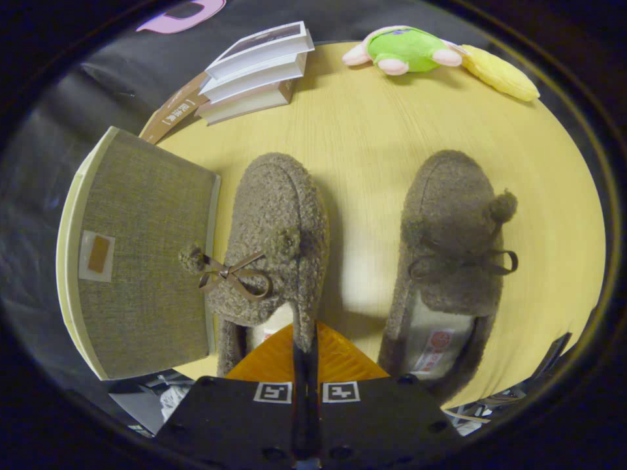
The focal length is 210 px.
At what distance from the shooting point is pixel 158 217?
0.566 feet

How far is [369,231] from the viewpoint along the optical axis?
195 millimetres

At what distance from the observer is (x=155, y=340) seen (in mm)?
143

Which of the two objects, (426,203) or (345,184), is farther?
(345,184)

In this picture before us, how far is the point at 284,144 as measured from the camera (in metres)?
0.248

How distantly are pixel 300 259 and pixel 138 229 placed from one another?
0.517 ft

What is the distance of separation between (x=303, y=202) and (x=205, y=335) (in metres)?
0.236

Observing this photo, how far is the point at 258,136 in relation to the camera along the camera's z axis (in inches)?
10.46

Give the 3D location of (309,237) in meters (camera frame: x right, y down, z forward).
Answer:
(-0.002, 0.001, 0.120)

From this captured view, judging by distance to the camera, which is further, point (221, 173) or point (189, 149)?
point (189, 149)

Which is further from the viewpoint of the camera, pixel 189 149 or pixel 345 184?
pixel 189 149

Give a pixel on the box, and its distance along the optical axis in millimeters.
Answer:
(148, 254), 159 millimeters

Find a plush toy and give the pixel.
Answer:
(409, 49)

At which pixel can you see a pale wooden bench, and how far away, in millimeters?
(383, 144), 210 millimeters

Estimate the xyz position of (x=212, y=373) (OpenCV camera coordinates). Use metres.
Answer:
(-0.141, 0.220, 0.213)

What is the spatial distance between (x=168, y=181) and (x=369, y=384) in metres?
0.253

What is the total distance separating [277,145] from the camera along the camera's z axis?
0.823ft

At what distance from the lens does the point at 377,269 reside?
7.30 inches

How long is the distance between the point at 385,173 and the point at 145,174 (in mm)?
240

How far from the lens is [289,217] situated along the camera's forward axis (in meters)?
0.120
